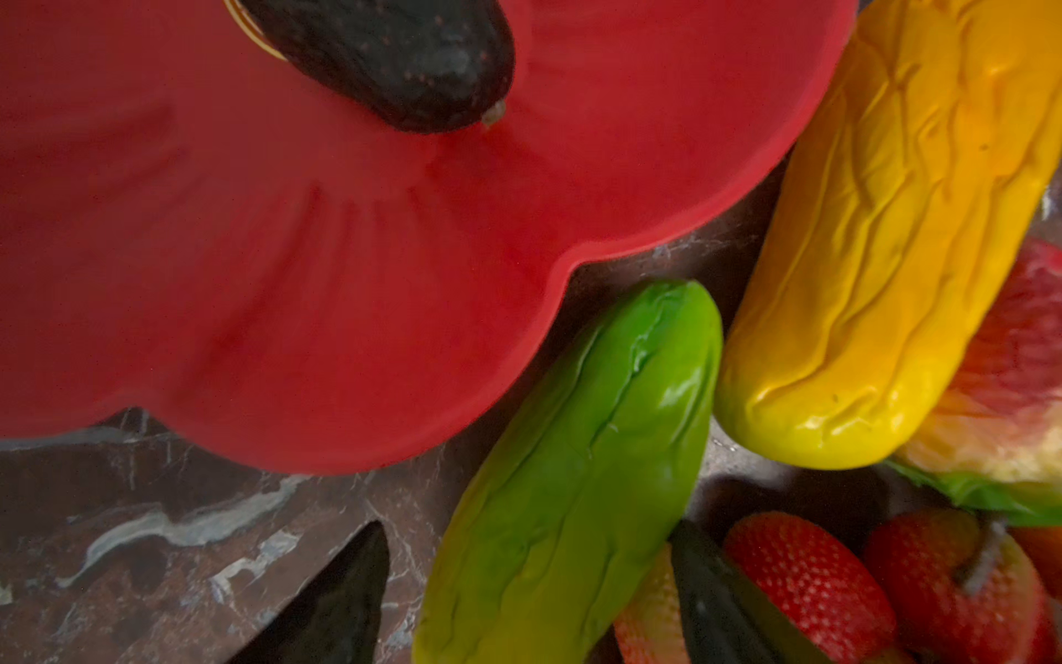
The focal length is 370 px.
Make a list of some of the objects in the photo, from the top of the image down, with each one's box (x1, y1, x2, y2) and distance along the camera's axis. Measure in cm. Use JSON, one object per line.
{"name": "yellow plastic vegetable", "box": [716, 0, 1062, 469], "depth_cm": 8.0}
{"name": "dark avocado", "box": [242, 0, 515, 133], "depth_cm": 7.8}
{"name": "red flower-shaped bowl", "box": [0, 0, 856, 474], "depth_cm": 10.2}
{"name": "red strawberry", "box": [724, 512, 896, 664], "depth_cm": 10.1}
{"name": "red strawberry", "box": [614, 544, 690, 664], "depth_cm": 10.0}

